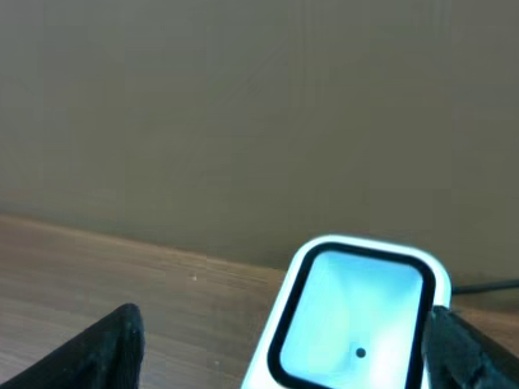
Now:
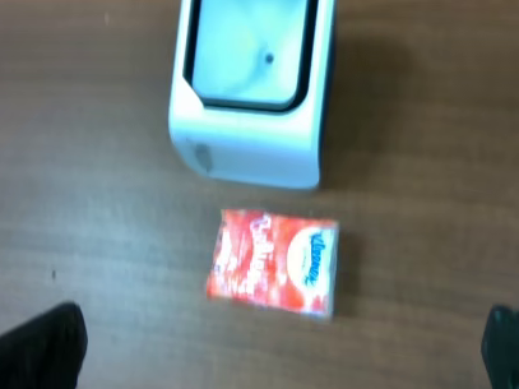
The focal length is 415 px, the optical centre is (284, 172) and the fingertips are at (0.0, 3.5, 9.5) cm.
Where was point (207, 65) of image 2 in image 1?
[296, 343]
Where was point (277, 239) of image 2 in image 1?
out of view
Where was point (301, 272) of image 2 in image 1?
out of view
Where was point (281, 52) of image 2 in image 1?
[375, 349]
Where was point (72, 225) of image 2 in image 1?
out of view
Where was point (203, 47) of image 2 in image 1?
[298, 323]
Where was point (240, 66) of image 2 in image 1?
[329, 353]
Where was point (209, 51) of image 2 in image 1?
[302, 329]
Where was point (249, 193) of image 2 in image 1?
out of view
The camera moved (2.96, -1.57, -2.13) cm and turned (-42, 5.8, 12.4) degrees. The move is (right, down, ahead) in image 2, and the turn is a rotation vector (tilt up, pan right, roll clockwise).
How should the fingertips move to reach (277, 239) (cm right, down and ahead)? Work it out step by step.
Match in image 1: out of view, so can't triangulate
Depth by eye ~ 23.3 cm
Right of the camera = (x - centre x) * depth / focal length = (277 - 284) * 23.3 / 415 = -0.4 cm
Down from the camera = (y - centre y) * depth / focal length = (239 - 172) * 23.3 / 415 = 3.8 cm
Offset = (right, down, depth) - fingertips = (-0.4, 3.8, 23.3) - (0.0, 3.5, 9.5) = (-0.4, 0.3, 13.8) cm
Between the fingers? no
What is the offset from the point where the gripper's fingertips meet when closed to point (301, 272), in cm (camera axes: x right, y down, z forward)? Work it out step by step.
Match in image 1: out of view, so can't triangulate
Depth by eye ~ 22.6 cm
Right of the camera = (x - centre x) * depth / focal length = (301 - 284) * 22.6 / 415 = 0.9 cm
Down from the camera = (y - centre y) * depth / focal length = (272 - 172) * 22.6 / 415 = 5.4 cm
Offset = (right, down, depth) - fingertips = (0.9, 5.4, 22.6) - (0.0, 3.5, 9.5) = (0.9, 1.9, 13.1) cm
Between the fingers? no
